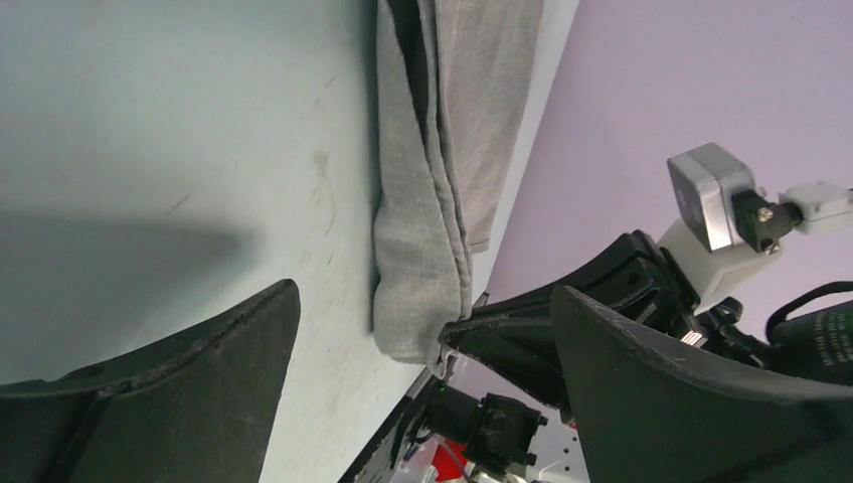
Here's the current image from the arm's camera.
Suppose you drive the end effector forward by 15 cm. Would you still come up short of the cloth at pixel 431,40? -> No
